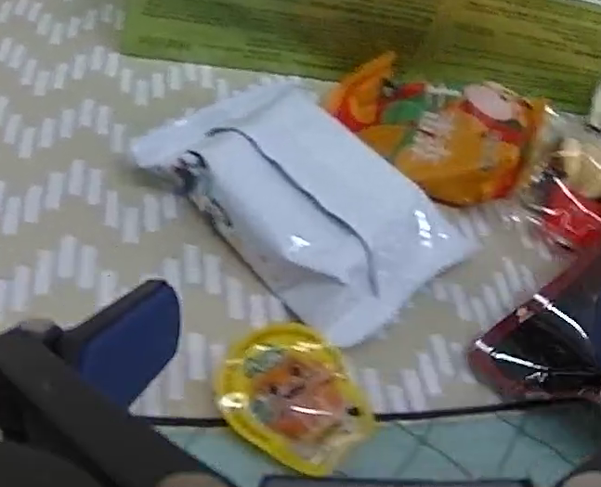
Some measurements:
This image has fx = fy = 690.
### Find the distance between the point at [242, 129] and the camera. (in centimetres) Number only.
23.5

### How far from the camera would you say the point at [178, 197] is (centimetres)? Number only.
24.5

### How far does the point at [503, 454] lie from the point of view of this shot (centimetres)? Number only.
21.1

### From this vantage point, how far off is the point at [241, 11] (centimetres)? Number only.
27.6

